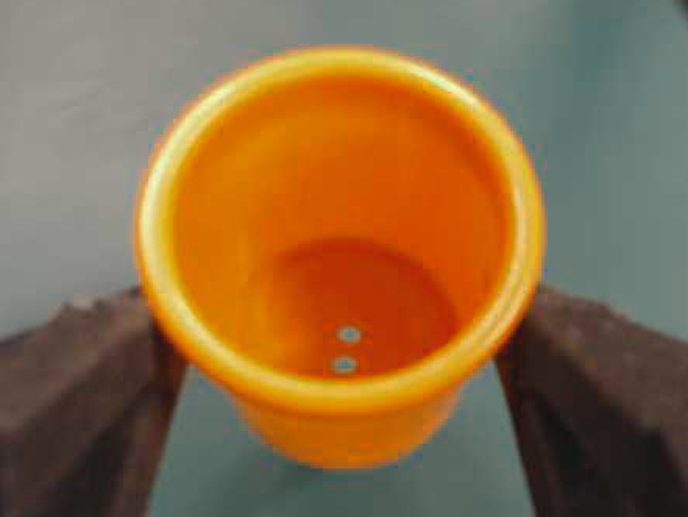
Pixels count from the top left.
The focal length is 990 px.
Q: Are the camera and pixel 620,141 separated by more than 40 cm? True or false?
A: False
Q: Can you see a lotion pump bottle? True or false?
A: False
Q: Give the pixel coordinates of the cup.
A: 340,253
